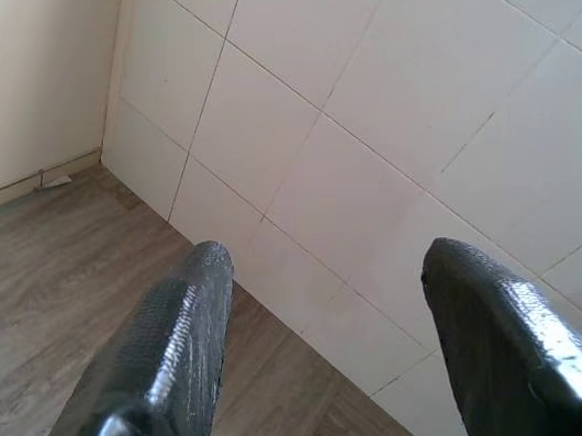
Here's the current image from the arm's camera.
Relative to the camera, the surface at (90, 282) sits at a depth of 0.847 meters.
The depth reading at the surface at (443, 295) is 0.091 meters.
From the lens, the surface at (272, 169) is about 0.791 meters away.
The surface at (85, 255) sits 0.879 meters from the camera.
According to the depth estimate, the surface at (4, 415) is 0.651 meters from the camera.
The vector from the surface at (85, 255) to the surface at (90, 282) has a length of 0.064 meters.
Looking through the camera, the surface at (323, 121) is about 0.691 meters away.
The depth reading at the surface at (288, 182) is 0.785 meters.
